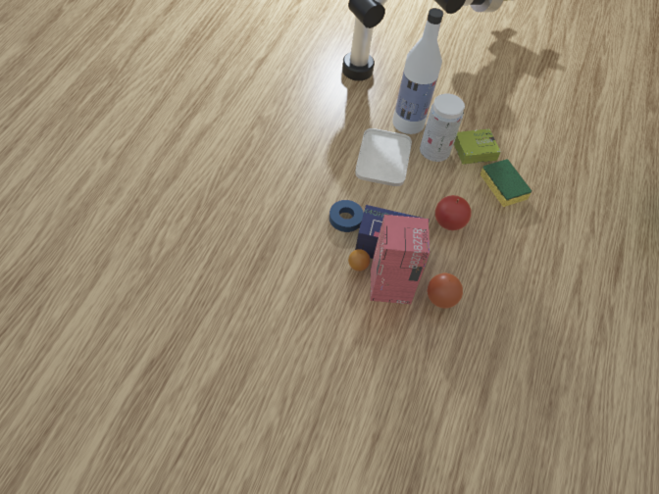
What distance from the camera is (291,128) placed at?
1513mm

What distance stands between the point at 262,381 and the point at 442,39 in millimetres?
1066

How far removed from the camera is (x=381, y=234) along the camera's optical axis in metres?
1.17

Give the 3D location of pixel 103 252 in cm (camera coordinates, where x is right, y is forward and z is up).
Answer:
(-44.5, 128.0, -1.1)

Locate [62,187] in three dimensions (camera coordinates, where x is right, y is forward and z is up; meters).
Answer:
(-0.562, 1.362, 0.125)

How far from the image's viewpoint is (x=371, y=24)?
4.910 ft

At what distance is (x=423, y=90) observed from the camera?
1.43 metres

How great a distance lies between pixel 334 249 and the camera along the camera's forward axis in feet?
4.36

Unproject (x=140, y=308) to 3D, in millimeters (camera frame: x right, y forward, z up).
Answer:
(-353, 1217, -115)

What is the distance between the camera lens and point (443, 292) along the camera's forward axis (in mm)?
1223

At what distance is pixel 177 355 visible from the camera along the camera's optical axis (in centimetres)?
116.9

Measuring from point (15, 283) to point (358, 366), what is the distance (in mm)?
664

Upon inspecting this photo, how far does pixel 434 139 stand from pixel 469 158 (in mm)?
102

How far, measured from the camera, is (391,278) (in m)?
1.20

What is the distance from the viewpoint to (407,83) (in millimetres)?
1427

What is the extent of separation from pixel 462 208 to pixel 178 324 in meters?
0.60

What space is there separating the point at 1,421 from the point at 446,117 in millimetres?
1015
